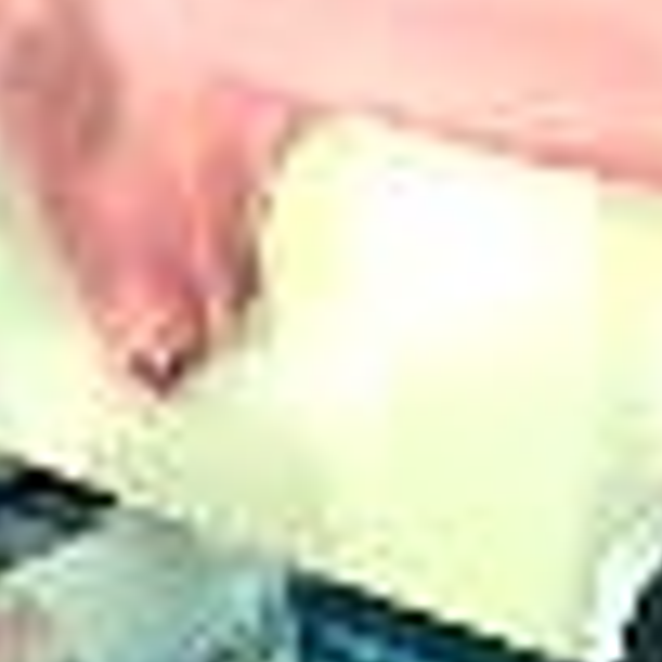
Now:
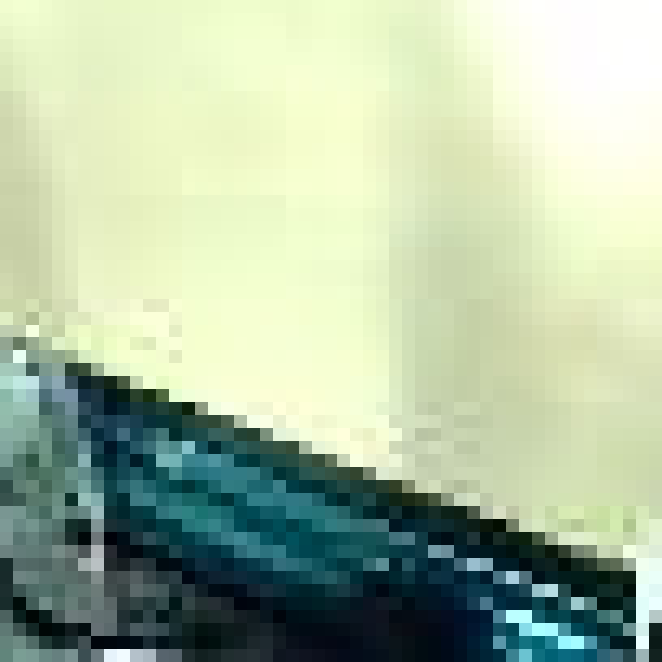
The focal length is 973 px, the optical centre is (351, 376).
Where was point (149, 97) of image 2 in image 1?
[447, 423]
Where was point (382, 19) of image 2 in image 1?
[622, 408]
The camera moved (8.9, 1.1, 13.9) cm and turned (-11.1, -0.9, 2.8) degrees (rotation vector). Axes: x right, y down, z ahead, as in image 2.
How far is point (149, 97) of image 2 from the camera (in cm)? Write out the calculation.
Same point in image 1: (447, 423)
Lens distortion: too large to triangulate
Estimated depth ≈ 22.4 cm
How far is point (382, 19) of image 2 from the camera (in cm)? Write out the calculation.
Same point in image 1: (622, 408)
Lens distortion: too large to triangulate
Estimated depth ≈ 17.6 cm
